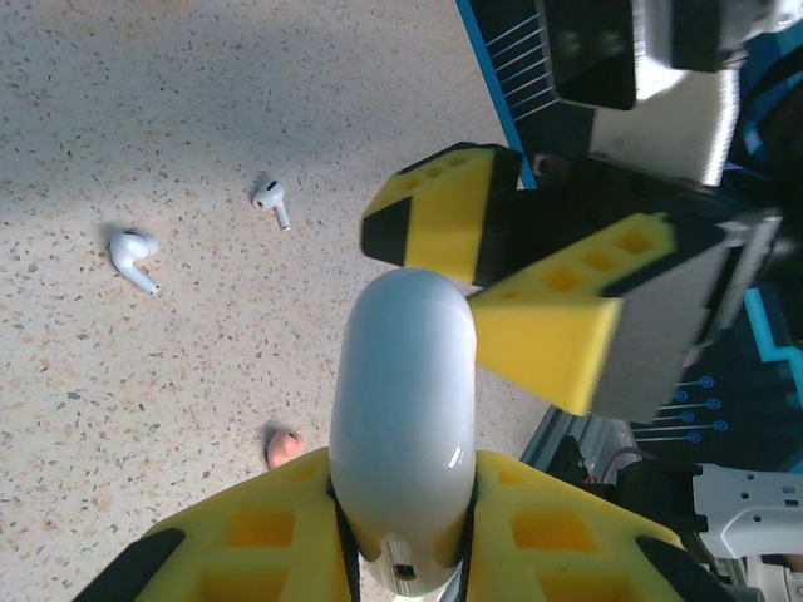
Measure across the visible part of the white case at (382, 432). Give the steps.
True span ≈ 2.0 cm
Opposite edges: (330, 432), (473, 432)
Span in pixels = 473 − 330 = 143 px
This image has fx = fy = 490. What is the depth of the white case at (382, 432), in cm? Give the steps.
Depth = focal length × true span / span in pixels = 490 × 2.0 / 143 = 6.9 cm
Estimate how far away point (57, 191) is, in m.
0.224
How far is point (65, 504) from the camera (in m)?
0.201
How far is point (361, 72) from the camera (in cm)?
42.8
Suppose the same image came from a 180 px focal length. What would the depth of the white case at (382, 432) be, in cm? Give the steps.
Depth = focal length × true span / span in pixels = 180 × 2.0 / 143 = 2.5 cm
